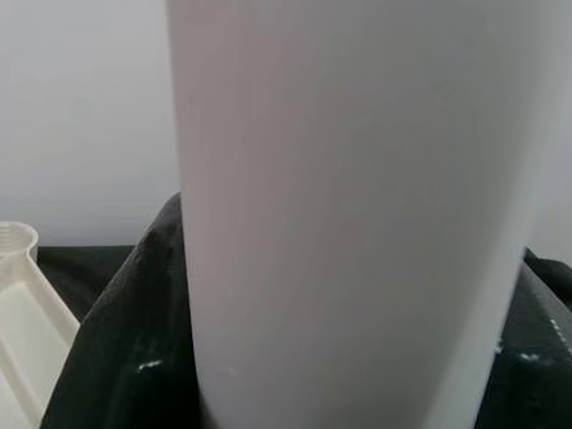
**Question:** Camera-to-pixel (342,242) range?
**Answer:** 0.061 m

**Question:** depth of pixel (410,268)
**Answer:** 0.063 m

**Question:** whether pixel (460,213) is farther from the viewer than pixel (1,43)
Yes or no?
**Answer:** no

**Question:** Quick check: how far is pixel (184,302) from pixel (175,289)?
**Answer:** 0.002 m

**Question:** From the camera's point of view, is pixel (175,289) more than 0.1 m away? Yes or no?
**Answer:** no

